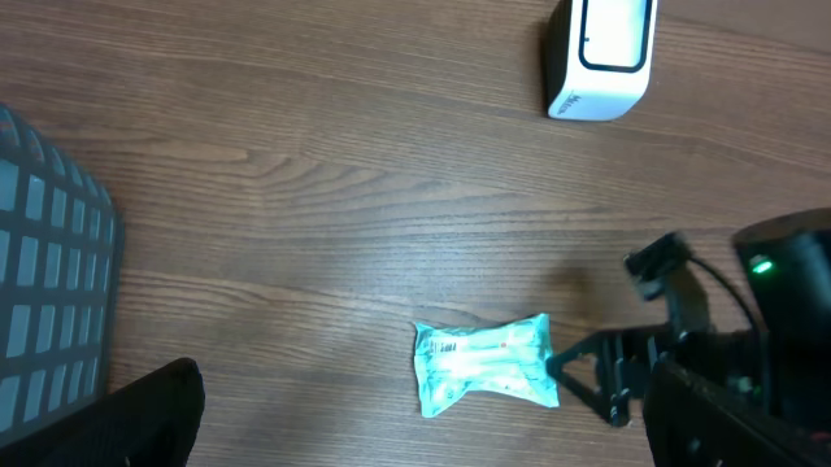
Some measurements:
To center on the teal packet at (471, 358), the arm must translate right.
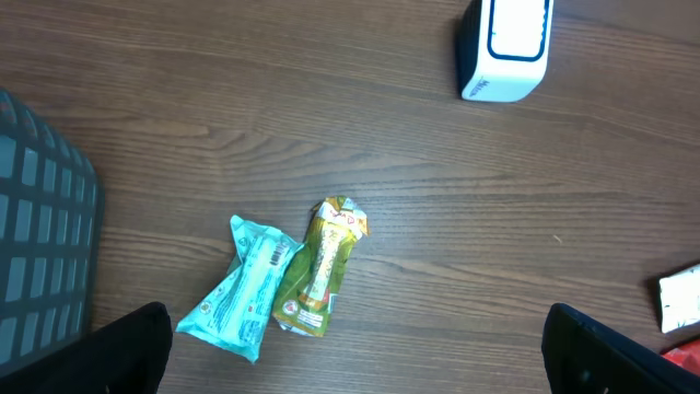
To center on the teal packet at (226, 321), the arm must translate left.
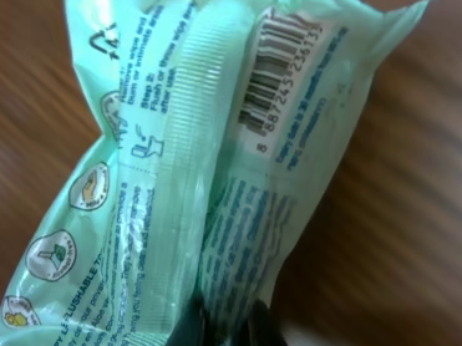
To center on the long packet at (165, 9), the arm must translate left.
